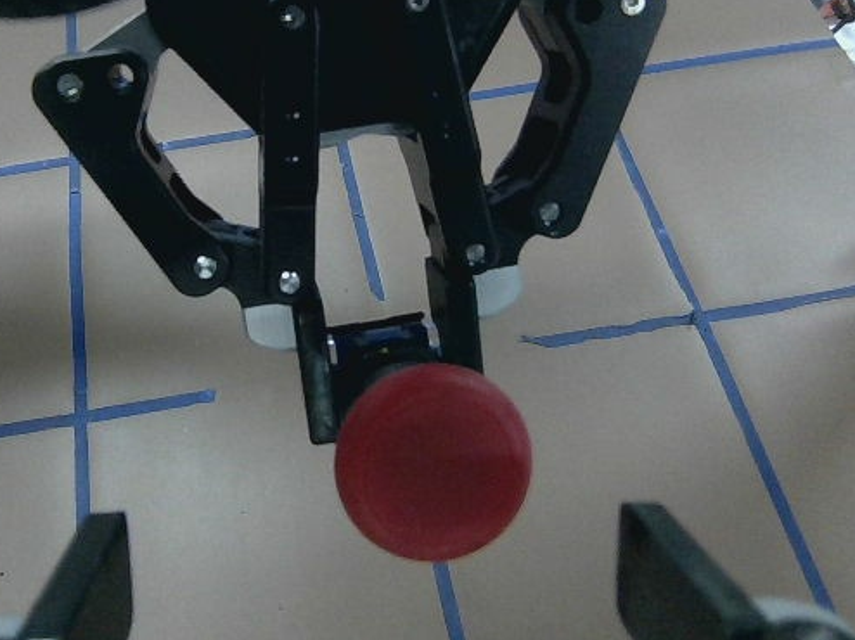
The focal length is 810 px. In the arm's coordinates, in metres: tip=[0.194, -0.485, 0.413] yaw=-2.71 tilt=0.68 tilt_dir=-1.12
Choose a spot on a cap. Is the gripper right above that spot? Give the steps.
Cap: at (431, 460)
Where the gripper would land: (368, 534)
Offset right in the picture ~ 0.013 m
Offset up in the picture ~ 0.013 m
Picture right, in the arm's axes = (cos(yaw), sin(yaw)) = (cos(-2.71), sin(-2.71)) = (-0.908, -0.418)
Picture up, in the arm's axes = (-sin(yaw), cos(yaw)) = (0.418, -0.908)
Move = offset right * picture right + offset up * picture up = 0.013 * (-0.908, -0.418) + 0.013 * (0.418, -0.908) = (-0.006, -0.017) m
New position = tip + move = (0.194, -0.485) + (-0.006, -0.017) = (0.188, -0.502) m
Distance to move = sqrt((-0.006)**2 + (-0.017)**2) = 0.018 m
Lined up (within 0.02 m)? 0.018 < 0.02, so yes
